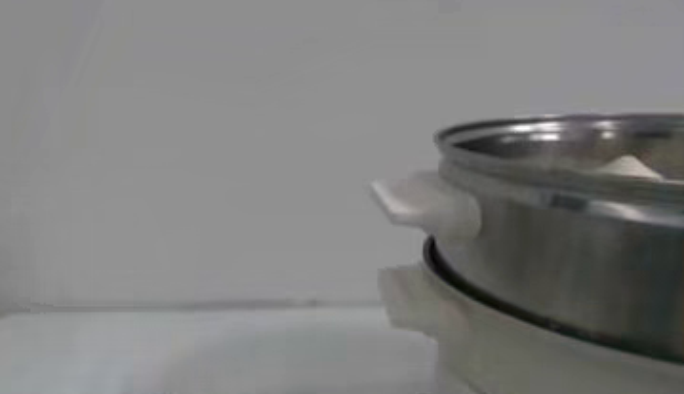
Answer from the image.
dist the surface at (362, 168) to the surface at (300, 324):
177 millimetres
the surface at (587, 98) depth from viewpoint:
685 millimetres
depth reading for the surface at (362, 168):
676 millimetres
